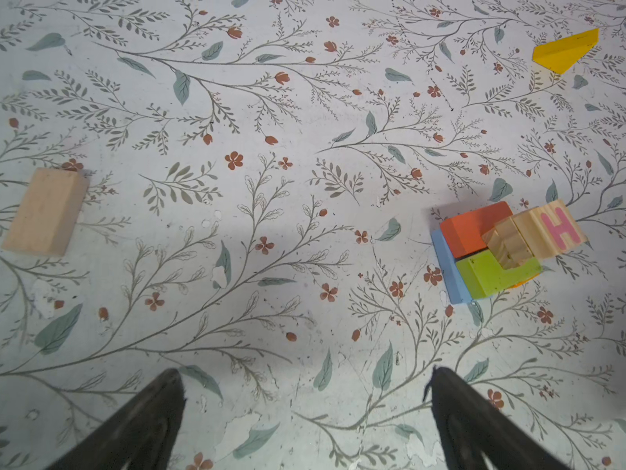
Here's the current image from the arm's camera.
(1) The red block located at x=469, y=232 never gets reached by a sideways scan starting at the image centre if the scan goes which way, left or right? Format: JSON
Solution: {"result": "left"}
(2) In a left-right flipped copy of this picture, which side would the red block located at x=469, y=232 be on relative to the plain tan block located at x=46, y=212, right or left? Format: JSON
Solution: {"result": "left"}
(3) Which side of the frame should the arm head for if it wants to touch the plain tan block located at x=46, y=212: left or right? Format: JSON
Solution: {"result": "left"}
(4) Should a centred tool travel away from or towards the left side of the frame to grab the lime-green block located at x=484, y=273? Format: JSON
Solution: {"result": "away from"}
